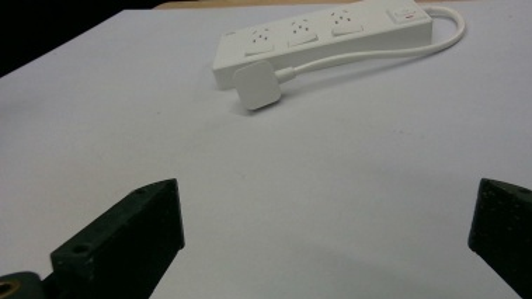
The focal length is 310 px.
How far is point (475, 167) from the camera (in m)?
0.184
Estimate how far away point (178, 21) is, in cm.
50.4
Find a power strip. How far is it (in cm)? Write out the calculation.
Position in the image: (368, 24)
Opposite edges: (214, 62), (427, 15)
Size in the image = sqrt((427 - 214)**2 + (62 - 15)**2) = 218 px
True size ~ 21.0 cm
Depth = focal length * true size / size in the image = 310 * 21.0 / 218 = 29.9 cm
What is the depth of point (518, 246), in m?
0.077
